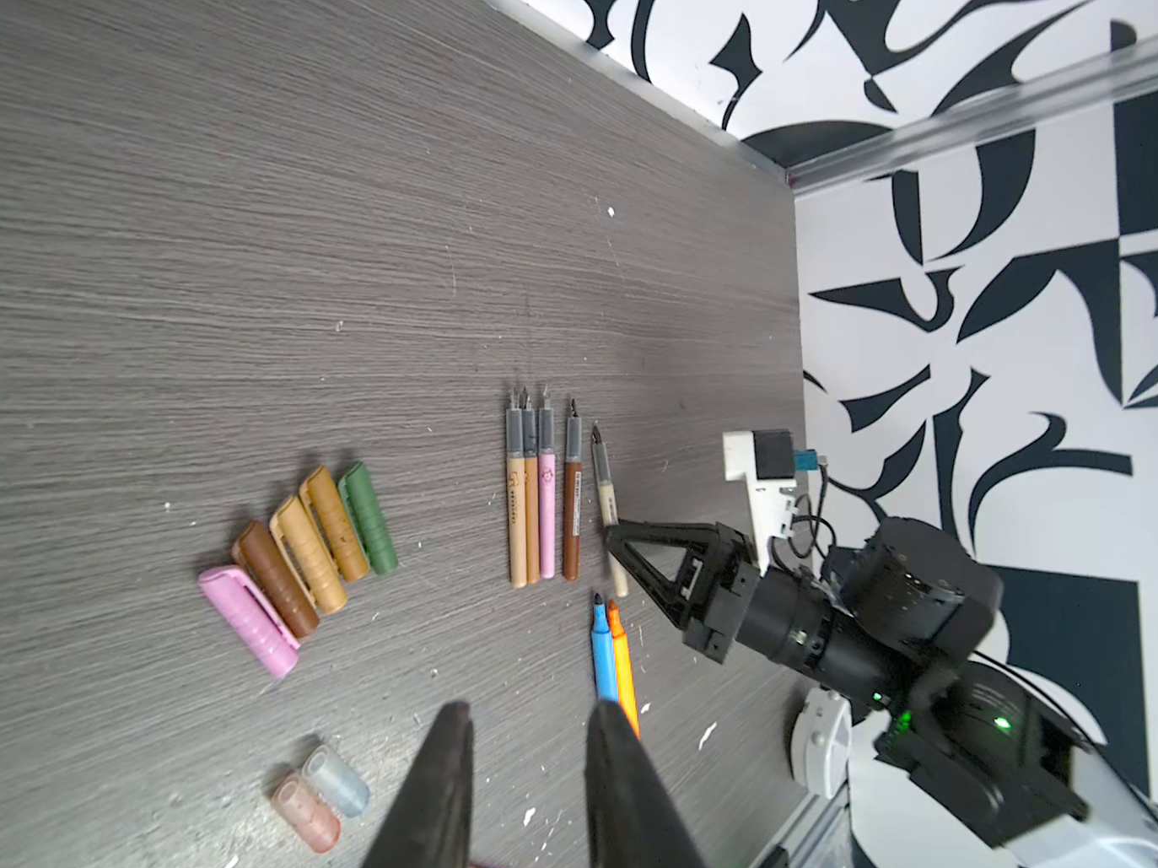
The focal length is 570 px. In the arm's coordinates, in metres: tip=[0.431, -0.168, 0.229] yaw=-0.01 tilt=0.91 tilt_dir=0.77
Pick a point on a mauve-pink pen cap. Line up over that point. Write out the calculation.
Mauve-pink pen cap: pixel (233, 590)
Where the gripper would land: (188, 586)
Error right in the image ≈ 0.015 m
Error up in the image ≈ -0.002 m
Image right, in the arm's axes = (cos(yaw), sin(yaw)) = (cos(-0.01), sin(-0.01)) = (1.000, -0.010)
Image up, in the arm's axes = (-sin(yaw), cos(yaw)) = (0.010, 1.000)
Move = error right × image right + error up × image up = 0.015 × (1.000, -0.010) + (-0.002) × (0.010, 1.000) = (0.015, -0.002) m
New position = tip + move = (0.431, -0.168) + (0.015, -0.002) = (0.446, -0.170) m
Distance to move = √(0.015² + (-0.002)²) = 0.015 m
Lined up already (within 0.02 m)? 0.015 < 0.02, so yes
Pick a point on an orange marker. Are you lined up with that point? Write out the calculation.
Orange marker: pixel (621, 639)
Where the gripper would land: (188, 586)
Error right in the image ≈ 0.296 m
Error up in the image ≈ -0.067 m
Image right, in the arm's axes = (cos(yaw), sin(yaw)) = (cos(-0.01), sin(-0.01)) = (1.000, -0.010)
Image up, in the arm's axes = (-sin(yaw), cos(yaw)) = (0.010, 1.000)
Move = error right × image right + error up × image up = 0.296 × (1.000, -0.010) + (-0.067) × (0.010, 1.000) = (0.295, -0.070) m
New position = tip + move = (0.431, -0.168) + (0.295, -0.070) = (0.726, -0.238) m
Distance to move = √(0.295² + (-0.070)²) = 0.303 m
Lined up (within 0.02 m)? 0.303 ≥ 0.02, so no
